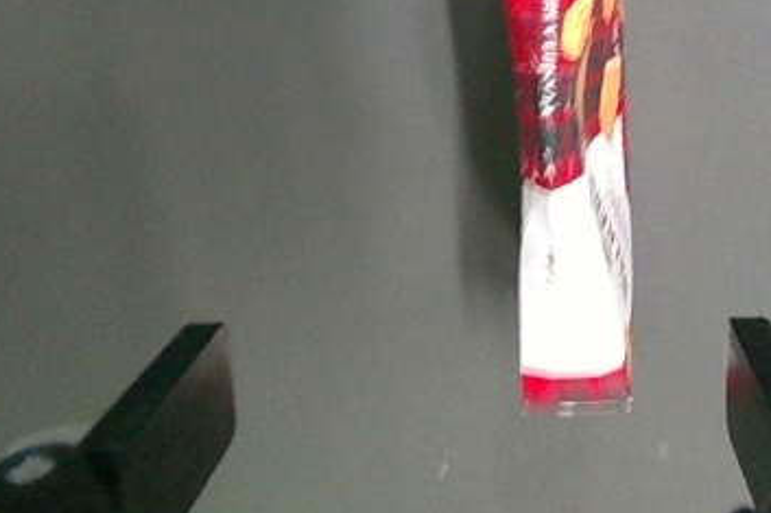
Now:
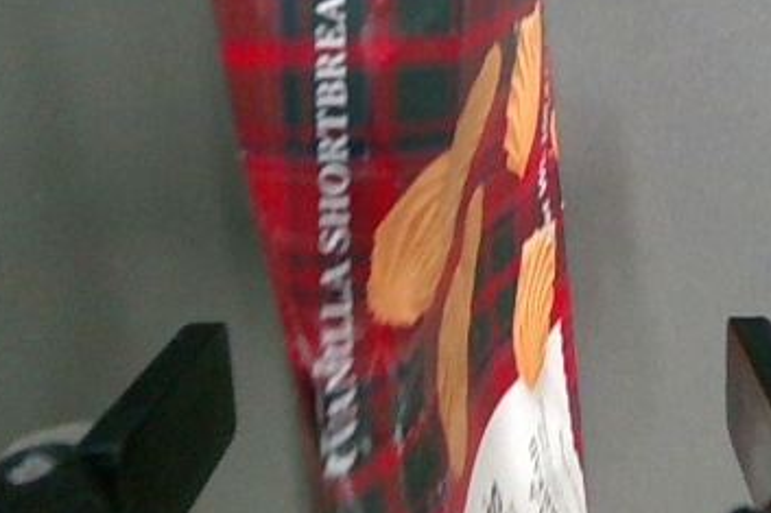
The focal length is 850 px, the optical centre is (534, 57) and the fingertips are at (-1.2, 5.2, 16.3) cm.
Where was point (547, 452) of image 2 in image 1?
[615, 184]
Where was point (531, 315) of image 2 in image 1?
[608, 103]
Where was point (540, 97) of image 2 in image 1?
out of view
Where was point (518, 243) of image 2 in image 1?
[604, 60]
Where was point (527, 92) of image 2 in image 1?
out of view
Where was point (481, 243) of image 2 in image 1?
[591, 50]
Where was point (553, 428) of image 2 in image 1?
[617, 173]
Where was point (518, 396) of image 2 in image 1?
[603, 141]
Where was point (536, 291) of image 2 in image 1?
[610, 91]
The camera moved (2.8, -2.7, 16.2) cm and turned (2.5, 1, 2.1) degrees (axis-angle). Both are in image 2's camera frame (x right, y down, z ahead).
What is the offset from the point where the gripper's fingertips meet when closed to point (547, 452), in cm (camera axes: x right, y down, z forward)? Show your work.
In image 1: (615, 184)
Lens distortion: small
Corrected for the turn = (615, 184) rotated by (-2.5, -1, -2.1) degrees = (606, 219)
Disparity in y = 219 − 452 = -233 px
Pixels from centre = 219 − 57 = 162 px
Depth = (focal length × move down − pixels from centre × move ahead) ÷ disparity = (850 × (-2.7) − 162 × 16.2) ÷ (-233) = (-2295 − 2624.4) ÷ (-233) = -4919.4 ÷ (-233) = 21.1 cm
Right of the camera = (x − centre x) × depth ÷ focal length = (547 − 534) × 21.1 ÷ 850 = 0.3 cm
Down from the camera = (y − centre y) × depth ÷ focal length = (452 − 57) × 21.1 ÷ 850 = 9.8 cm
Offset = (right, down, depth) − fingertips = (0.3, 9.8, 21.1) − (-1.2, 5.2, 16.3) = (1.5, 4.6, 4.8) cm
If I closed now, would that point be between the fingertips? no
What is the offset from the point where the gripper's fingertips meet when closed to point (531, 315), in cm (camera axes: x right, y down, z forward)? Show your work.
In image 1: (608, 103)
Lens distortion: small
Corrected for the turn = (608, 103) rotated by (-2.5, -1, -2.1) degrees = (596, 138)
Disparity in y = 138 − 315 = -177 px
Pixels from centre = 138 − 57 = 81 px
Depth = (focal length × move down − pixels from centre × move ahead) ÷ disparity = (850 × (-2.7) − 81 × 16.2) ÷ (-177) = (-2295 − 1312.2) ÷ (-177) = -3607.2 ÷ (-177) = 20.4 cm
Right of the camera = (x − centre x) × depth ÷ focal length = (531 − 534) × 20.4 ÷ 850 = -0.1 cm
Down from the camera = (y − centre y) × depth ÷ focal length = (315 − 57) × 20.4 ÷ 850 = 6.2 cm
Offset = (right, down, depth) − fingertips = (-0.1, 6.2, 20.4) − (-1.2, 5.2, 16.3) = (1.1, 1.0, 4.1) cm
If I closed now, would that point be between the fingertips? no
